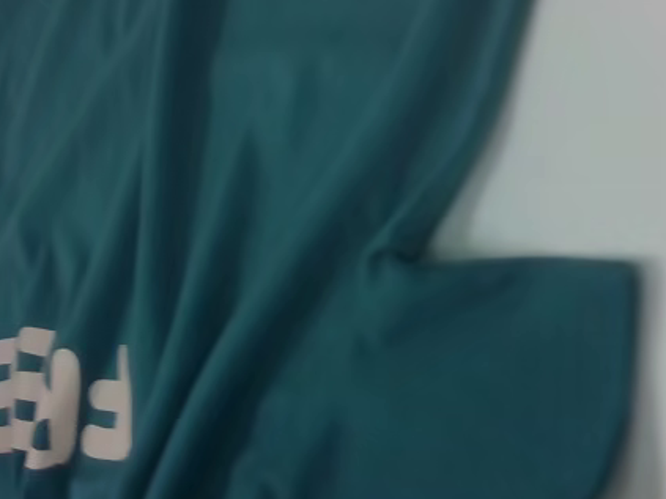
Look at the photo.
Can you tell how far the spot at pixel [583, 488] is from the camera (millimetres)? ~256mm
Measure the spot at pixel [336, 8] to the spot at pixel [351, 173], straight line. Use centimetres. ~6.7cm
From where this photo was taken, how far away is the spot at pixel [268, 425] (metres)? ~0.315m
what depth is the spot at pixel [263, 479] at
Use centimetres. ~31.2cm
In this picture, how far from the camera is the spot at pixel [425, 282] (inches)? ~11.8in
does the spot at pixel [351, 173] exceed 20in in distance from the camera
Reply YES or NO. NO
